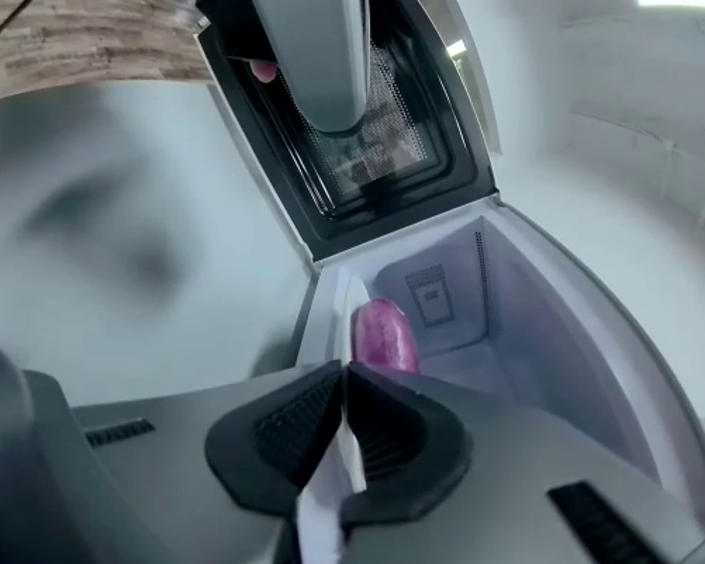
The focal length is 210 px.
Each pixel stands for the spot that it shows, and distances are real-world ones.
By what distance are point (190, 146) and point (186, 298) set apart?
0.462 feet

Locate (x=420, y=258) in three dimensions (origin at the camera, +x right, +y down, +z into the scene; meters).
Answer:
(0.083, -0.029, 0.253)

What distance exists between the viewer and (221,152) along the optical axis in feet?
0.59

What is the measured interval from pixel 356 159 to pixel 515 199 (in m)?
2.01

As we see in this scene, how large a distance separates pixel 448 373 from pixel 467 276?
0.20m

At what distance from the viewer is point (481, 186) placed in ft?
0.64

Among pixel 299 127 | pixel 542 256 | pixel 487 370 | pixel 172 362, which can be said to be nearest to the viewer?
pixel 172 362

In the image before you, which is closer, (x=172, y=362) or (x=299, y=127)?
(x=172, y=362)

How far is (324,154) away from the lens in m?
0.21

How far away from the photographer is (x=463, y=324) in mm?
360

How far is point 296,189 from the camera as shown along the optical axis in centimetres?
23.0

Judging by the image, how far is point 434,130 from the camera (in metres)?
0.18

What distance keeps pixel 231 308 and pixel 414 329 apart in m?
0.32

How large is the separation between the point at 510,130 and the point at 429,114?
2.50 m

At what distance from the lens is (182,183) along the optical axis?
0.13 m

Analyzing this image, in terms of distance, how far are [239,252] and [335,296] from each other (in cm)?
10.8

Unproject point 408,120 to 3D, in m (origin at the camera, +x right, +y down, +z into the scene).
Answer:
(0.060, -0.167, 0.181)

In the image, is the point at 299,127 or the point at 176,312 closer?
the point at 176,312

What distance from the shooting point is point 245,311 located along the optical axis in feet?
0.56

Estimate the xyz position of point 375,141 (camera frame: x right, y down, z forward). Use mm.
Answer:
(25, -151, 200)

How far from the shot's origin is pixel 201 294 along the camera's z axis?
0.449 ft

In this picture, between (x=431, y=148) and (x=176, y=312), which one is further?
(x=431, y=148)

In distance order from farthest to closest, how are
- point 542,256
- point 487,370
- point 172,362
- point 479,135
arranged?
point 487,370, point 479,135, point 542,256, point 172,362
